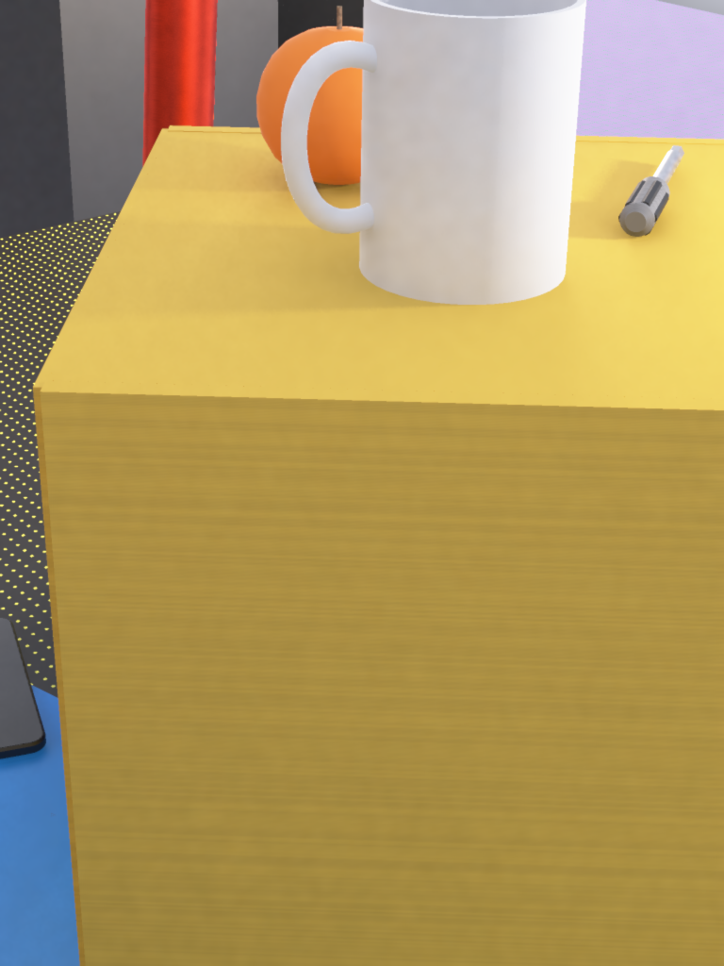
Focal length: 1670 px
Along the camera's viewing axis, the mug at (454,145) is 63 cm out.
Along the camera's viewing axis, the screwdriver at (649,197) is 73 cm out.
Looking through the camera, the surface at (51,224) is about 226 cm away.
